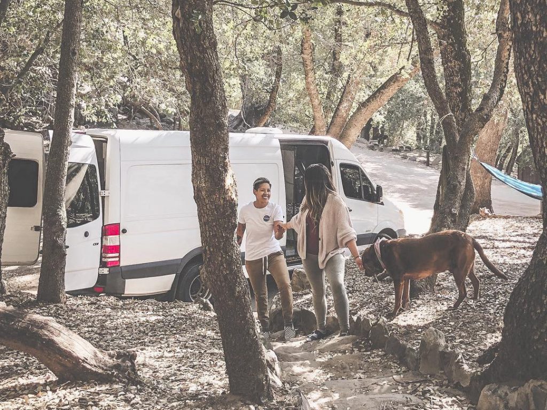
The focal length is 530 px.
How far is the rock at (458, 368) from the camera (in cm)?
415.2
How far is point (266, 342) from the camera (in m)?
5.57
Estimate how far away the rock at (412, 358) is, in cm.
465.6
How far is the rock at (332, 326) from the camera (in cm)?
636.3
